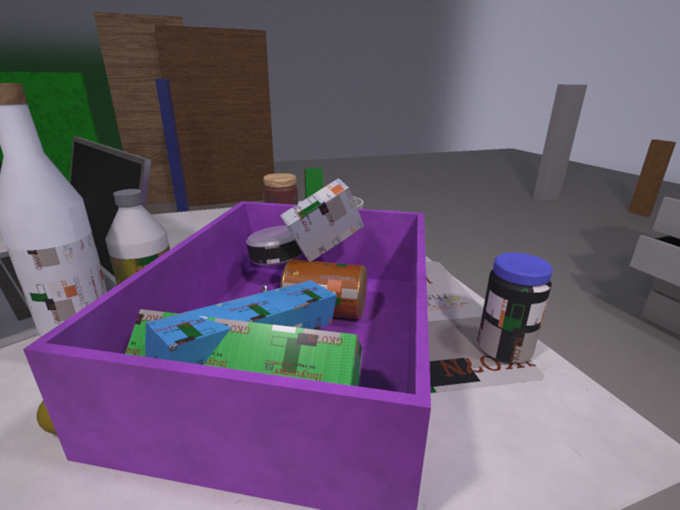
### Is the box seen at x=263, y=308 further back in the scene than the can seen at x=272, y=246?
no

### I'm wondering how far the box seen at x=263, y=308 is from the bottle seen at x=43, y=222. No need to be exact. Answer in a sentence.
They're about 0.23 m apart.

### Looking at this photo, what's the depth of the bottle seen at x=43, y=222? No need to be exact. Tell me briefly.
About 0.38 m from the camera.

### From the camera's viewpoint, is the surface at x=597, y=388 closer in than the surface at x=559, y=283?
yes

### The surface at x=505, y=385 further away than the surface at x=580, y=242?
no

